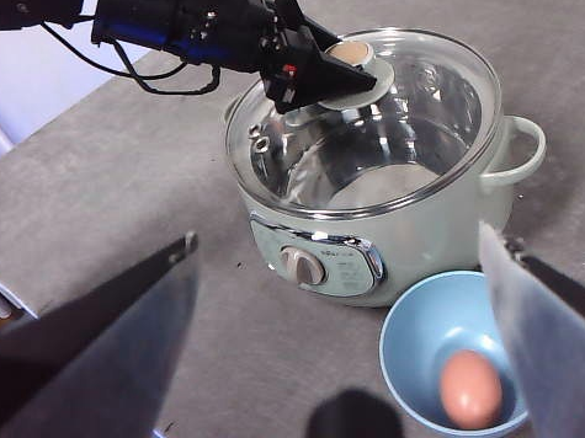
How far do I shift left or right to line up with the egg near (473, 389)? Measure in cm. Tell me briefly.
From here, 8.7 centimetres right.

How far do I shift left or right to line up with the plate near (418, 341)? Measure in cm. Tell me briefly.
From here, 5.6 centimetres right.

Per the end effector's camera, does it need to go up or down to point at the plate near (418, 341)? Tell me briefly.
Should be down.

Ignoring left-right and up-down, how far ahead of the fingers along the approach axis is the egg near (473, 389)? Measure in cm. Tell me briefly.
Around 17.8 centimetres to go.

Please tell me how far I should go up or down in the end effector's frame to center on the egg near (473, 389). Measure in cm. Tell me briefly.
Roughly 22.3 centimetres down.

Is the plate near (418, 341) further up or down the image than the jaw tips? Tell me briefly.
In the image, the plate near (418, 341) appears further down.

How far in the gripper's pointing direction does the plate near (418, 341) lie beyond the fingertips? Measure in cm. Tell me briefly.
Around 22.8 centimetres to go.

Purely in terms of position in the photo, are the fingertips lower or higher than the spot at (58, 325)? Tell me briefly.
In the photo, the fingertips appear higher than the spot at (58, 325).

